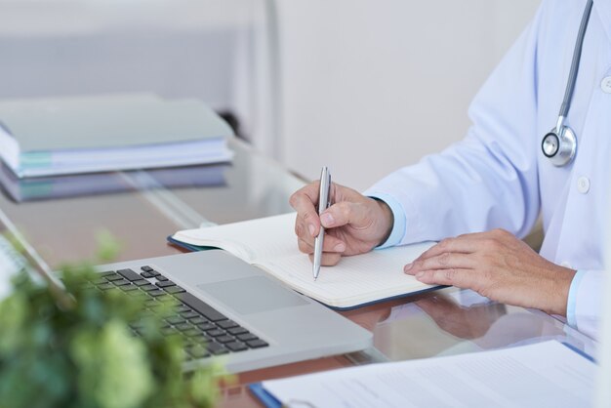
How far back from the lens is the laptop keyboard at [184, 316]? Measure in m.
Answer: About 1.50 metres.
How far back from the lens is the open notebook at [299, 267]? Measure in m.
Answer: About 1.72 metres.
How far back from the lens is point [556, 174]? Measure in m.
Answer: About 2.01 metres.
